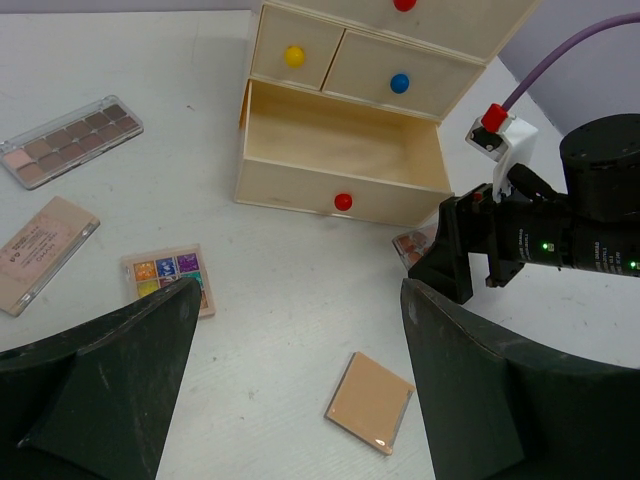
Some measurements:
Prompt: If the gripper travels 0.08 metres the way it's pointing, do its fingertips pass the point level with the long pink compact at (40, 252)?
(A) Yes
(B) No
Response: B

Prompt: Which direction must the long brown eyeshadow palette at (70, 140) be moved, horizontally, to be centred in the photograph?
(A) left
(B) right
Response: B

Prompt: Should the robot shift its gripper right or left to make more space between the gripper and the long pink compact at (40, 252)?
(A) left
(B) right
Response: B

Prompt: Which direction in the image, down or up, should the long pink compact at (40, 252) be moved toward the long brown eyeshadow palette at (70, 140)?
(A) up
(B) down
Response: A

